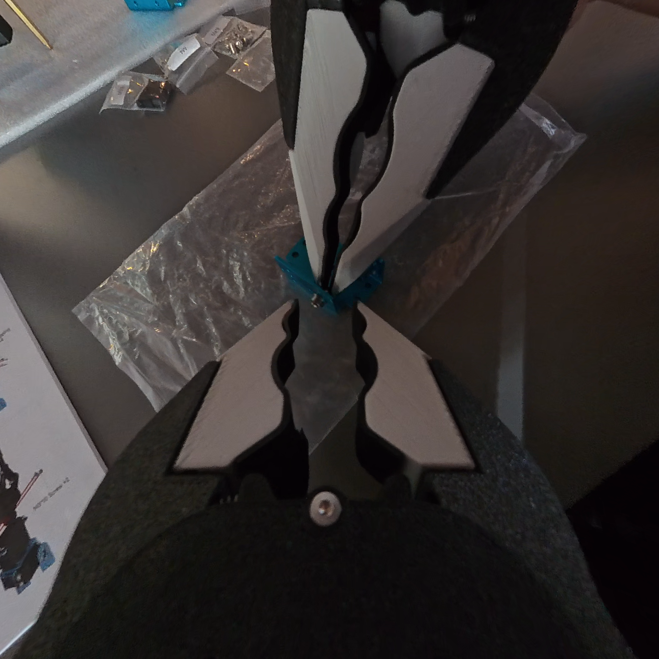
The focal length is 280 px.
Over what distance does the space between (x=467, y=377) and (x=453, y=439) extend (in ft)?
0.287

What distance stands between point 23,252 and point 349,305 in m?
0.238

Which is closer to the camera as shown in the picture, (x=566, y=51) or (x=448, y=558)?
(x=448, y=558)

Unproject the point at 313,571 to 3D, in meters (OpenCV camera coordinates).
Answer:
(-0.003, 0.038, 0.044)

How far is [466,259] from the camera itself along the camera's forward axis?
161mm

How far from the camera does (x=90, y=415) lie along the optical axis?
0.162 metres

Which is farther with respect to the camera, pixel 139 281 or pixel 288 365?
pixel 139 281

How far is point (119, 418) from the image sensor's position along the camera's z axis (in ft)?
0.522

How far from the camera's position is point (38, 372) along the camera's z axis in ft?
0.564

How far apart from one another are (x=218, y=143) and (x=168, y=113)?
5.8cm

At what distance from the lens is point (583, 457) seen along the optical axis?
130 mm

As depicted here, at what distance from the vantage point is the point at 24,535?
14.7 centimetres

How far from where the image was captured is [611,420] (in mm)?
133

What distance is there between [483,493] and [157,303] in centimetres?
19.2

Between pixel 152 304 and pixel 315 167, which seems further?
pixel 152 304

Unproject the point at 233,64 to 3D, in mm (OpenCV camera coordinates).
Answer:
(-78, -216, 226)

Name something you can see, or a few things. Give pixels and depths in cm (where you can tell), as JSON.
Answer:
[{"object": "clear plastic bag", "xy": [199, 285]}, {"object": "grey foam sheet", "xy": [71, 53], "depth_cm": 24.7}, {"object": "small blue metal bracket", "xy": [367, 281]}, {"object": "brass rod", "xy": [30, 25], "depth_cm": 23.8}]

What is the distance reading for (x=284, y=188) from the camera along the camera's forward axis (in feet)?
0.619
